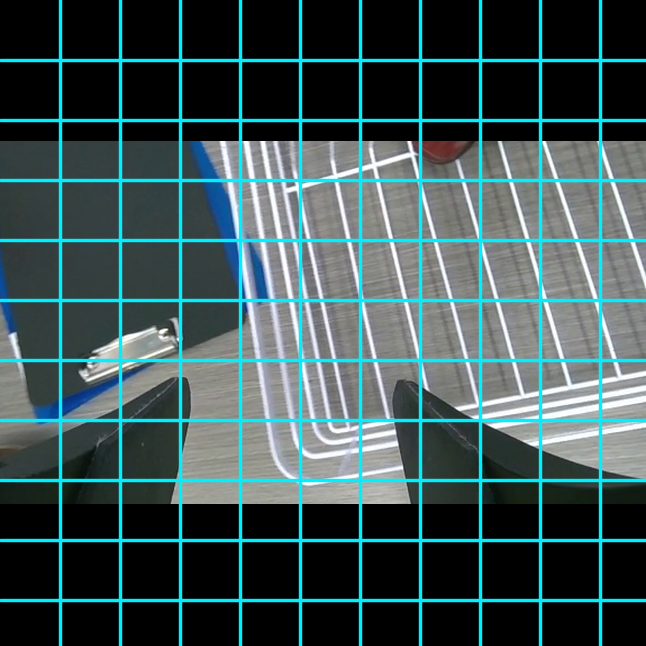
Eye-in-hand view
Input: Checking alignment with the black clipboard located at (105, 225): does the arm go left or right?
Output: left
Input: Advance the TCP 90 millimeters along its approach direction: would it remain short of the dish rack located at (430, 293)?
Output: yes
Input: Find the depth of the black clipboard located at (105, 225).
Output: about 411 millimeters
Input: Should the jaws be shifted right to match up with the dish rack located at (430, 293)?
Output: yes
